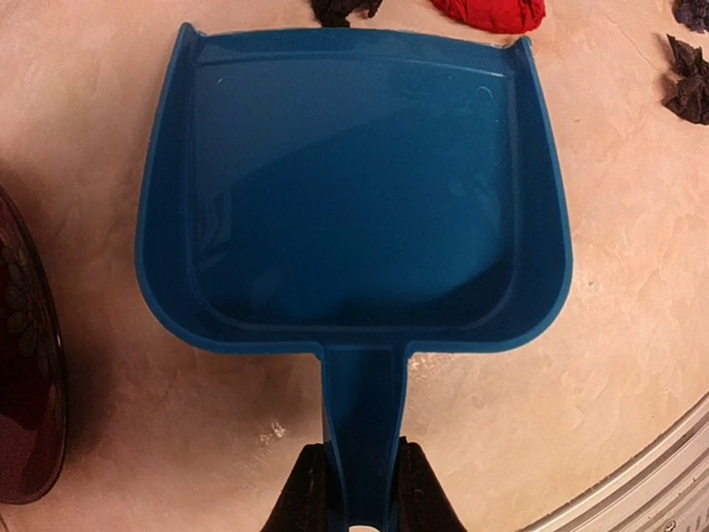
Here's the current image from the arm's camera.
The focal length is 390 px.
Operator: i need the depth for point (460, 235)
Robot: around 12.2 cm
Operator: Give me the depth of point (278, 85).
Robot: around 12.0 cm
Operator: the camera and point (257, 386) less than 21 cm apart? Yes or no?
Robot: yes
Operator: From the camera, how far is point (382, 428)?
Robot: around 8.2 cm
Operator: Give the depth of point (591, 26) relative to the camera.
Robot: around 12.9 cm
Operator: Estimate the camera's range to point (458, 267).
Robot: around 12.1 cm
